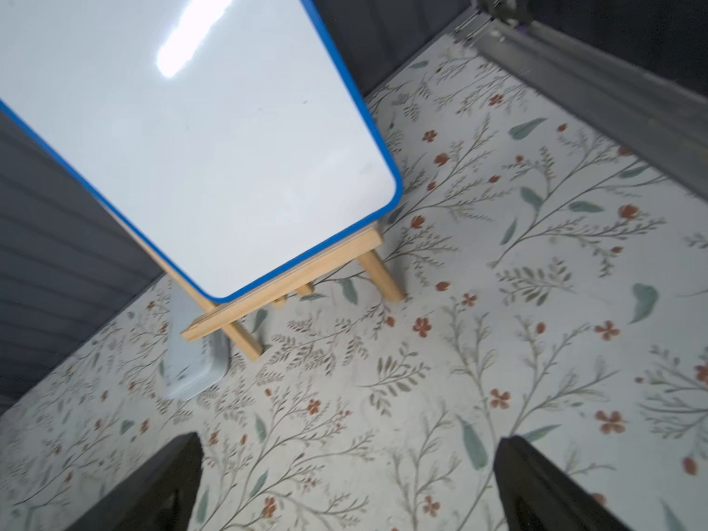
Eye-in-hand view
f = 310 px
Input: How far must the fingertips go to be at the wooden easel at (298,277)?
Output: 18.3 centimetres
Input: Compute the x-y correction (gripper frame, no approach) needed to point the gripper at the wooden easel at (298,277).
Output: left 4.7 centimetres; down 3.4 centimetres
